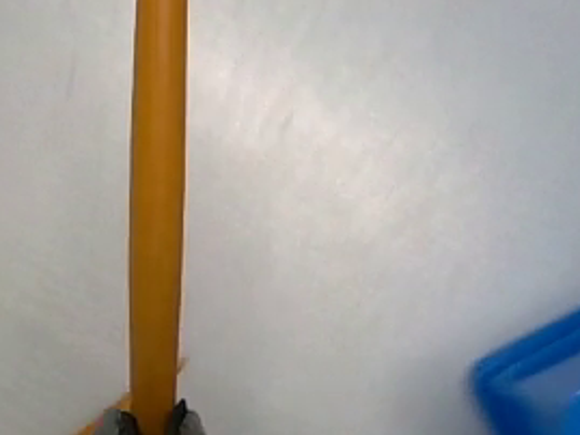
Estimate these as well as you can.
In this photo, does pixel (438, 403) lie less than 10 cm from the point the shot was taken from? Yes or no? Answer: no
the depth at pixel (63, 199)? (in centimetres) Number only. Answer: 24.7
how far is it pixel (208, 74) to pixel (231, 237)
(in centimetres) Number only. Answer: 4.8
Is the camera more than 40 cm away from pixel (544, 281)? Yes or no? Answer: no
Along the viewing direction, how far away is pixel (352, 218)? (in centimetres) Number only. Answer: 25.2
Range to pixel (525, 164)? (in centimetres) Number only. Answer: 25.7
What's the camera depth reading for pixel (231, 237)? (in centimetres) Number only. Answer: 24.9
